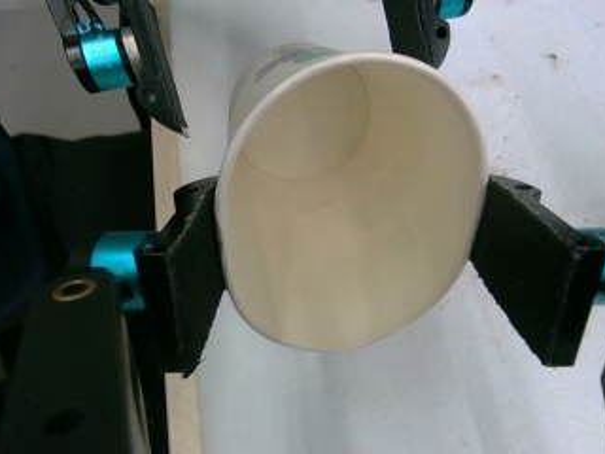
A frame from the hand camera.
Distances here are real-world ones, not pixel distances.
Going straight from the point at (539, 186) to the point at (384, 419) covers 15.8 centimeters.
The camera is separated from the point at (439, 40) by 13.2 centimeters.
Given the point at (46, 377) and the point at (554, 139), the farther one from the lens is the point at (554, 139).
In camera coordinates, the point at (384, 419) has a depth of 18.0 centimeters.
